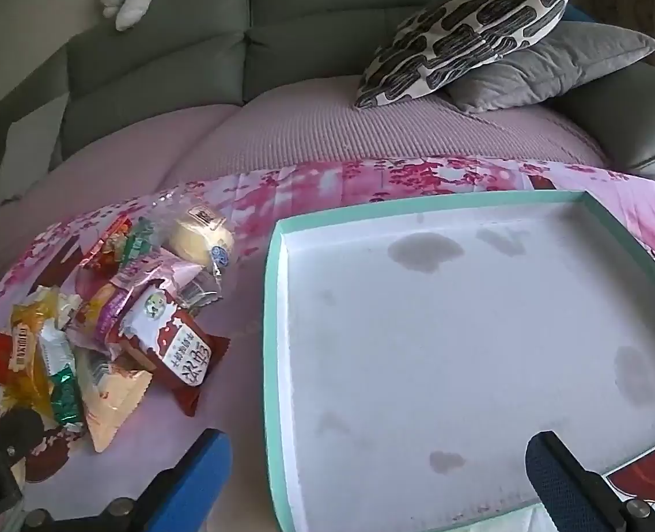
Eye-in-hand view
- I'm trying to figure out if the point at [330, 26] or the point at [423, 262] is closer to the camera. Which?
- The point at [423, 262].
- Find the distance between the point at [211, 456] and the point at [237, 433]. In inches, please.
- About 4.3 inches.
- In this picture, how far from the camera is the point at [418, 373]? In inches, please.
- About 7.6 inches.
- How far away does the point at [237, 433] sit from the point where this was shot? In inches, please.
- About 7.3 inches.
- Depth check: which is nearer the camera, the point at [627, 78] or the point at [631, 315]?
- The point at [631, 315].
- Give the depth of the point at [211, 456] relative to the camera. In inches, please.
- About 3.4 inches.
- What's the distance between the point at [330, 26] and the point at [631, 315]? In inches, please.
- About 38.3 inches.
